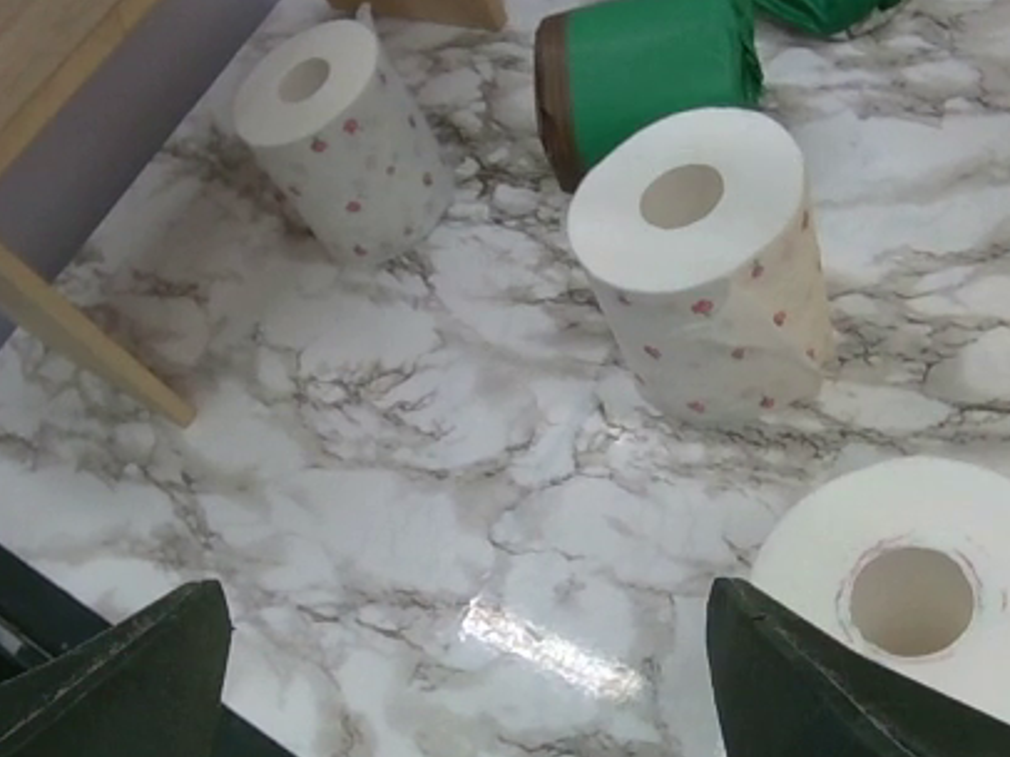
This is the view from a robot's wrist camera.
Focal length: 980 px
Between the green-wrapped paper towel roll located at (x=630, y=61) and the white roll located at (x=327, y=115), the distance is 0.182m.
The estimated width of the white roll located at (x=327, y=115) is 0.101m.
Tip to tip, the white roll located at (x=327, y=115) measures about 0.151m.
